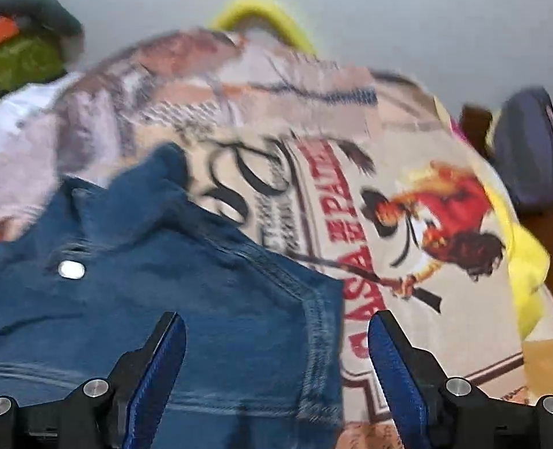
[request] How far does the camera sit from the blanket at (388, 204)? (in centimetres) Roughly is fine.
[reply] 35 cm
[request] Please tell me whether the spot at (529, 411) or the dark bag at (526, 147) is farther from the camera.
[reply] the dark bag at (526, 147)
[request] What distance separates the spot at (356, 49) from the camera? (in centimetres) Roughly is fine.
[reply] 121 cm
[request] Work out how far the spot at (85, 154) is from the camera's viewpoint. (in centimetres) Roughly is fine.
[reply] 48 cm
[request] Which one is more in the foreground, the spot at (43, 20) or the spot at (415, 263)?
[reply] the spot at (415, 263)
